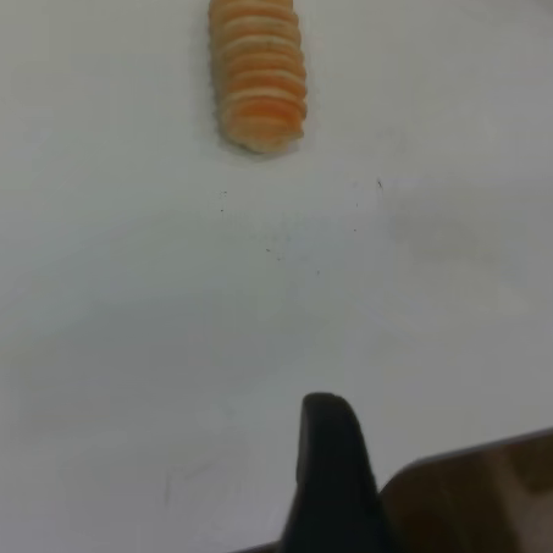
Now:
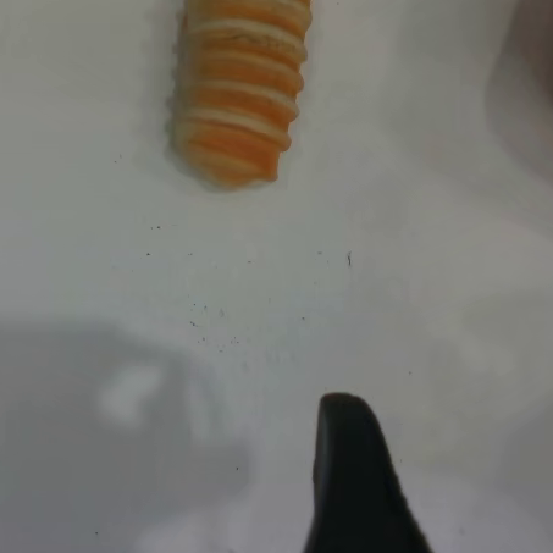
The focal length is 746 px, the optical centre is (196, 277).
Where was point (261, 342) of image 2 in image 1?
[325, 253]
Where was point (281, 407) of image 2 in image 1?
[354, 296]
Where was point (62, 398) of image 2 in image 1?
[179, 319]
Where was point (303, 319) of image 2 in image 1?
[354, 231]
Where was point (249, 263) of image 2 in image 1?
[300, 201]
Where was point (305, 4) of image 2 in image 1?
[291, 22]
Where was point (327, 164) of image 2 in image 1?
[341, 126]
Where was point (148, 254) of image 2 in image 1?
[221, 211]
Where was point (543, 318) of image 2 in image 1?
out of view
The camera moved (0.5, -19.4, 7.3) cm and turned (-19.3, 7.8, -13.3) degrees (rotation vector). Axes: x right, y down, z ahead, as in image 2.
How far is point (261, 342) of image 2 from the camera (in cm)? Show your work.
Match in image 1: (325, 253)
Lens distortion: small
Without the rotation = (325, 253) rotated by (19.3, -7.8, 13.3) degrees = (260, 14)
Disparity in y = 14 - 342 = -328 px
Pixels from centre = 14 - 277 = -263 px
Depth = (focal length × move down - pixels from centre × move ahead) / disparity = (746 × (-19.4) - (-263) × 7.3) / (-328) = (-14472.4 - (-1919.9)) / (-328) = -12552.5 / (-328) = 38.3 cm
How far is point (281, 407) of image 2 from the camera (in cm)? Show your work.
Match in image 1: (354, 296)
Lens distortion: small
Without the rotation = (354, 296) rotated by (19.3, -7.8, 13.3) degrees = (276, 67)
Disparity in y = 67 - 407 = -340 px
Pixels from centre = 67 - 277 = -210 px
Depth = (focal length × move down - pixels from centre × move ahead) / disparity = (746 × (-19.4) - (-210) × 7.3) / (-340) = (-14472.4 - (-1533)) / (-340) = -12939.4 / (-340) = 38.1 cm
